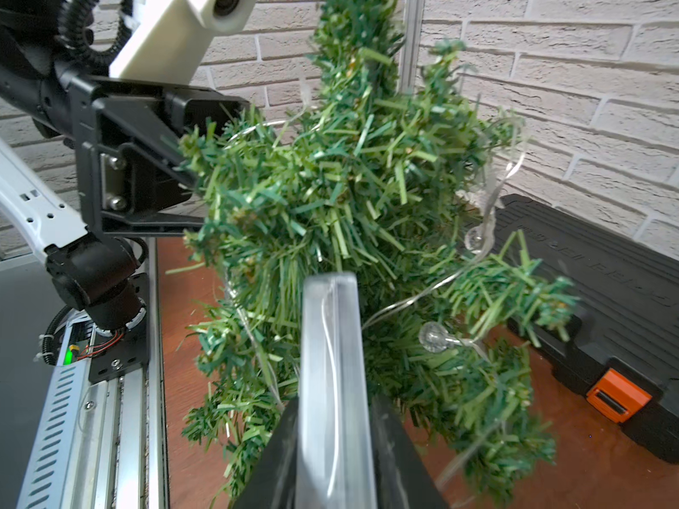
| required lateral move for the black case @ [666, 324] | Right. |
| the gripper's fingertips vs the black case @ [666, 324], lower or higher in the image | Lower. |
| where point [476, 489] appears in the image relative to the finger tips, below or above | Below. |
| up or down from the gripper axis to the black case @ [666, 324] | Down. |
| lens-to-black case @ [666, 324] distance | 33.2cm. |
